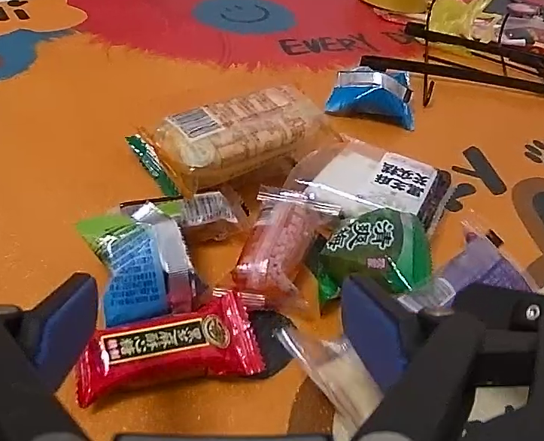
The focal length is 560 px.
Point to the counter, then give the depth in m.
17,176, 0.278 meters
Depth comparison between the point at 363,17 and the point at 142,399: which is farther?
The point at 363,17.
